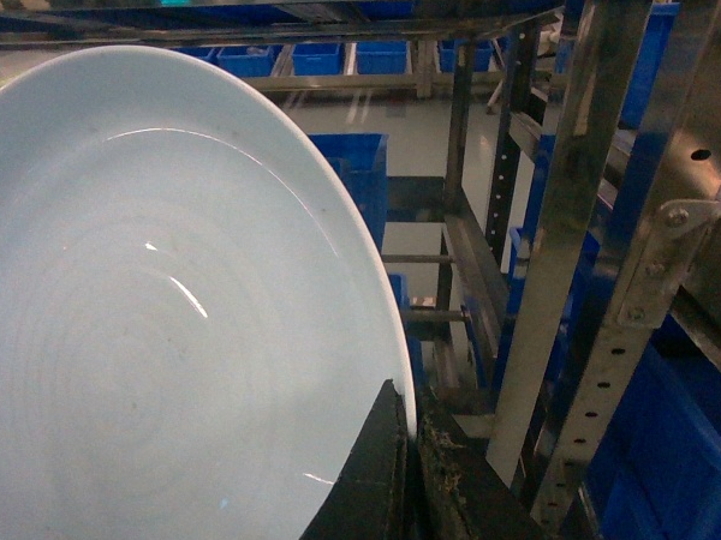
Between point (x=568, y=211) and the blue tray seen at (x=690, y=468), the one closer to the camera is point (x=568, y=211).
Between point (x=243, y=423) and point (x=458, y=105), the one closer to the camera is point (x=243, y=423).
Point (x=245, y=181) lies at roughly 11.7 centimetres from the camera.
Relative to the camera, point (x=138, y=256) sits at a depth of 13.1 centimetres.
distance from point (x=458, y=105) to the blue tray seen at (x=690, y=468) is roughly 77.7 centimetres
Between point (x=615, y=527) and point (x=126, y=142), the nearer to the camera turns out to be point (x=126, y=142).
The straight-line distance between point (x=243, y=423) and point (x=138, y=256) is 5.4 centimetres.
